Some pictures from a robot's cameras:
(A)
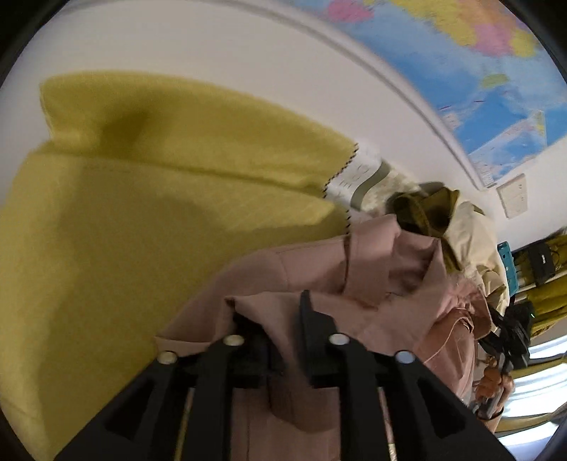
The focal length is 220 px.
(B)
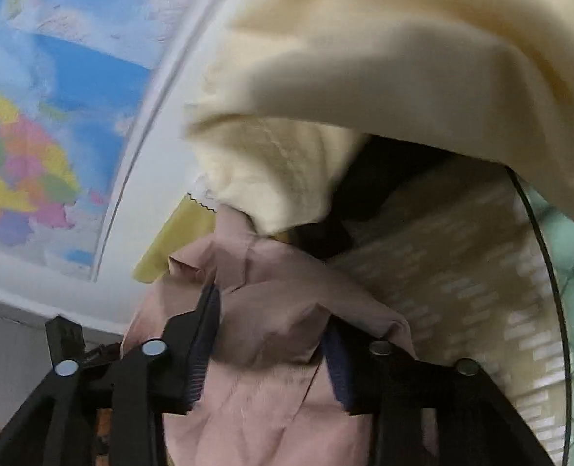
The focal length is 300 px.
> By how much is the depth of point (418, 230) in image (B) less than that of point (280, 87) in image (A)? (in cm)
3.1 cm
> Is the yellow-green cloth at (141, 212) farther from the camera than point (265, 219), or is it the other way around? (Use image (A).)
point (265, 219)
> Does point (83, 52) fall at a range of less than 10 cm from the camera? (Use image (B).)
no
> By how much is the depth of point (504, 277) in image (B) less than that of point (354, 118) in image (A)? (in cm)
11.2 cm
